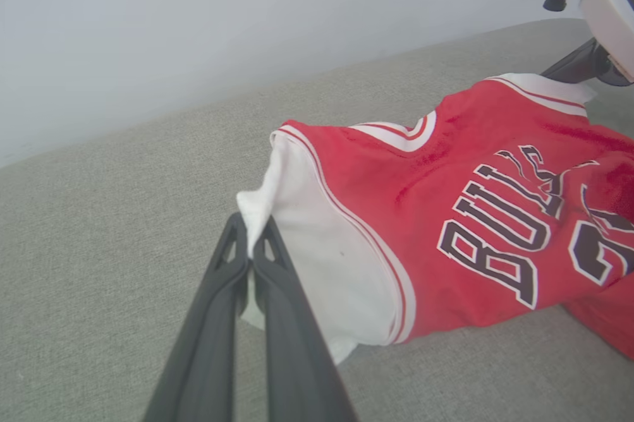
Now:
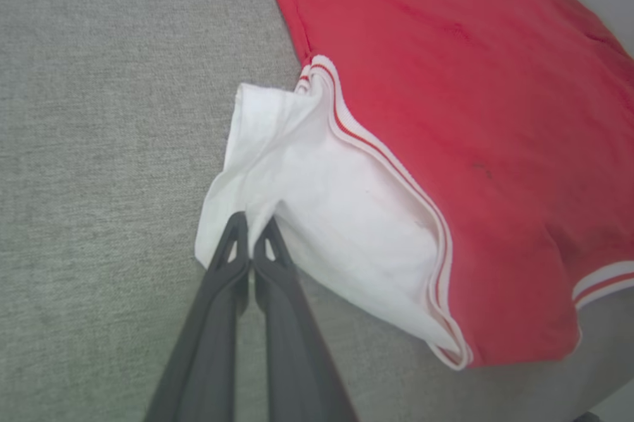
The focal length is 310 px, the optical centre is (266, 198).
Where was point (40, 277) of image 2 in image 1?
out of view
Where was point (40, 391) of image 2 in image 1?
out of view
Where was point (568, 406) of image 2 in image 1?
out of view
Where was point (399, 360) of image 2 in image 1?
out of view
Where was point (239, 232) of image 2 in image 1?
on the gripper
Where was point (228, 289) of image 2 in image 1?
on the gripper
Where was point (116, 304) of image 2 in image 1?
out of view
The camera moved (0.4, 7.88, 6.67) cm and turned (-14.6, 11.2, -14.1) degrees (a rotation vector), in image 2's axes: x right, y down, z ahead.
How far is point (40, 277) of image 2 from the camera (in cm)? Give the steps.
Match in image 1: out of view, so can't triangulate
Estimated depth ≈ 11.4 cm
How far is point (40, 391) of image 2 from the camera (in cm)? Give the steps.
Match in image 1: out of view, so can't triangulate
Estimated depth ≈ 10.4 cm
